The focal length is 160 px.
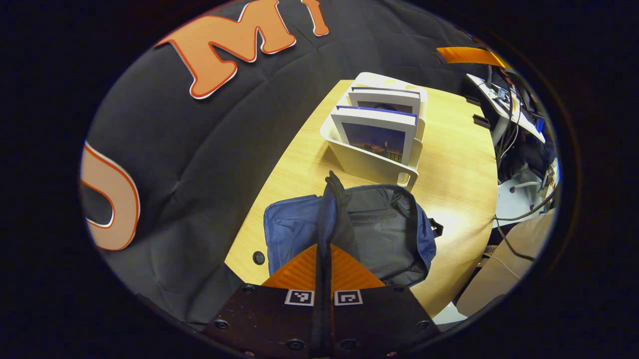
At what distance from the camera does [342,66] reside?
659 millimetres

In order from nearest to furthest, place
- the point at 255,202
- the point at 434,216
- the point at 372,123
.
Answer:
the point at 372,123, the point at 434,216, the point at 255,202

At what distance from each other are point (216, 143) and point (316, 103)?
19.79 inches

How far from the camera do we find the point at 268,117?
42.3 cm

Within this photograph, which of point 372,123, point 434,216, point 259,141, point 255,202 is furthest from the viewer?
point 255,202

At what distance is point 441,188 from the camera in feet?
1.17

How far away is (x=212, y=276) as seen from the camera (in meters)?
0.40

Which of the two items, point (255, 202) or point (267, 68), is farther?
point (255, 202)

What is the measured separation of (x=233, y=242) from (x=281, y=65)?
70.8 cm

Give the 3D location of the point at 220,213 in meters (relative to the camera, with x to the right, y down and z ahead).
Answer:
(-0.285, 0.103, 0.397)

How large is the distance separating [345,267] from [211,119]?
0.36 metres

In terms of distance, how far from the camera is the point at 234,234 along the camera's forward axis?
0.50 metres

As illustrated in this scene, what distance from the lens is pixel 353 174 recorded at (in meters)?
0.48

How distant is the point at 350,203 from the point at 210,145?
14.71 inches

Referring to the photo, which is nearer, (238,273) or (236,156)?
(236,156)

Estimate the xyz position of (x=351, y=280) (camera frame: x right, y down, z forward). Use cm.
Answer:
(2.1, 6.9, 8.0)

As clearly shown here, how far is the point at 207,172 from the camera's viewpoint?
306 mm

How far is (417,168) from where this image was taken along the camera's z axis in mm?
405

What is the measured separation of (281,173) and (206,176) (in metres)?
0.29

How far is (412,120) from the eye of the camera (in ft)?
0.68

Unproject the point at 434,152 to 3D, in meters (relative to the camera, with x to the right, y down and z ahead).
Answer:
(0.371, -0.110, 0.400)

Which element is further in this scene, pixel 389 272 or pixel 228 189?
pixel 228 189

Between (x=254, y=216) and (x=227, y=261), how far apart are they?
0.844 feet
